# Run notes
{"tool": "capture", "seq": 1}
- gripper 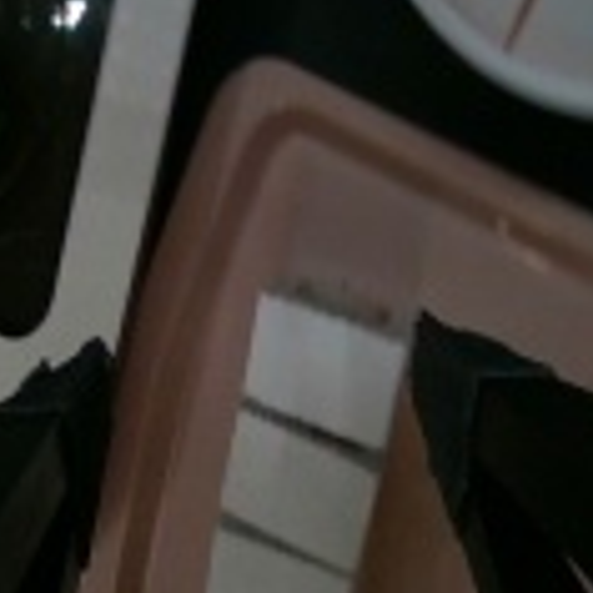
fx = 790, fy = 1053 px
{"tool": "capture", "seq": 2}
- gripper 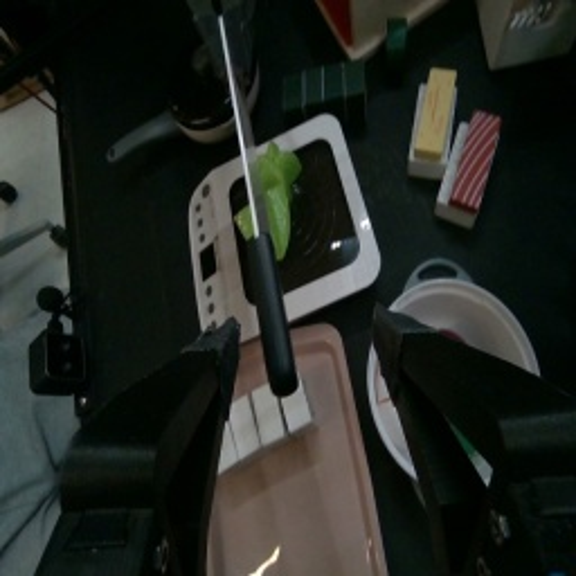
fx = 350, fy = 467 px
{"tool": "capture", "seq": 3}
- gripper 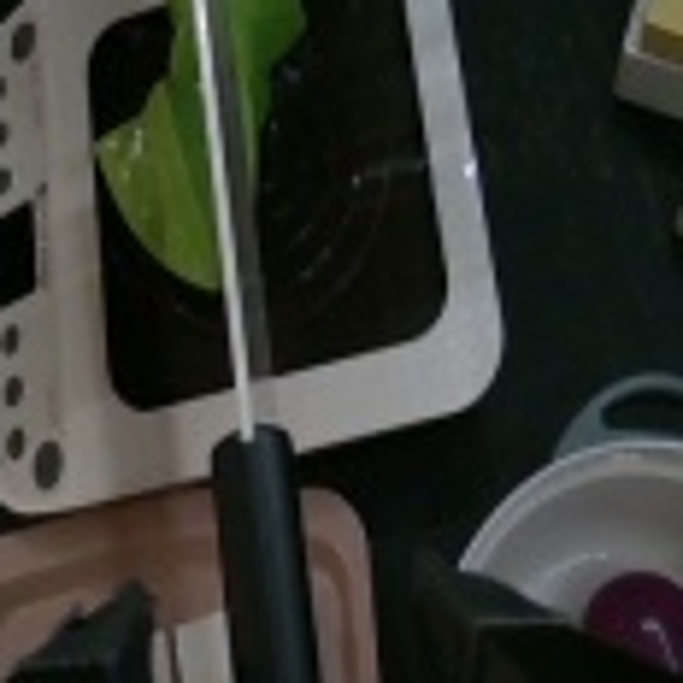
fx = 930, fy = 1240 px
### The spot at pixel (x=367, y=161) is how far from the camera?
Approximately 327 mm.

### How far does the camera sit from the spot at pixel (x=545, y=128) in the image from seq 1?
It's roughly 215 mm from the lens.

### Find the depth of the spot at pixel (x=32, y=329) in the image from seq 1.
I'd say 213 mm.

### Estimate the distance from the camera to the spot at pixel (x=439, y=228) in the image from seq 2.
It's 342 mm away.

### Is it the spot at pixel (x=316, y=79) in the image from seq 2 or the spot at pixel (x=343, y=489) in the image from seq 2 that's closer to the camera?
the spot at pixel (x=343, y=489) in the image from seq 2

